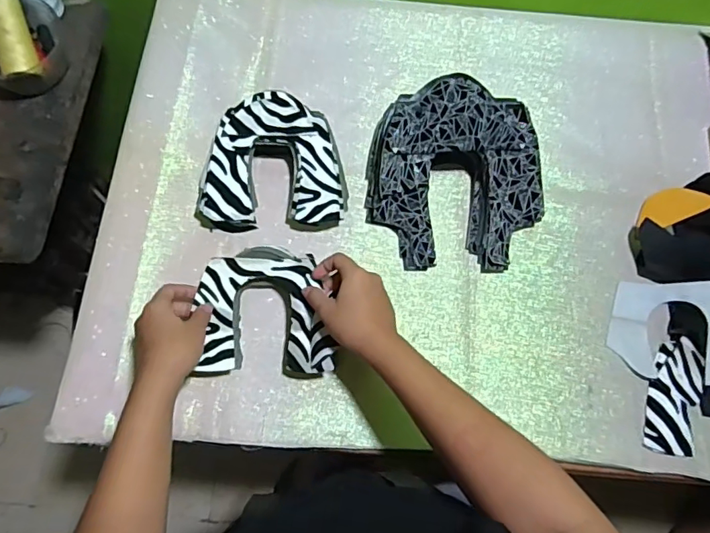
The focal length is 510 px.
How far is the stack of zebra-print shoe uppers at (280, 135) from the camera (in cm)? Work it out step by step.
Opposite edges: (198, 191), (347, 192)
Real size: about 17.6 cm
Size in pixels = sqrt((347 - 198)^2 + (192 - 191)^2) = 149 px
Distance = focal length * real size / size in pixels = 510 * 17.6 / 149 = 60.2 cm
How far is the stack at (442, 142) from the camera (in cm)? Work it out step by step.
Opposite edges: (434, 79), (434, 265)
Real size: about 21.5 cm
Size in pixels = 265 - 79 = 186 px
Distance = focal length * real size / size in pixels = 510 * 21.5 / 186 = 59.0 cm
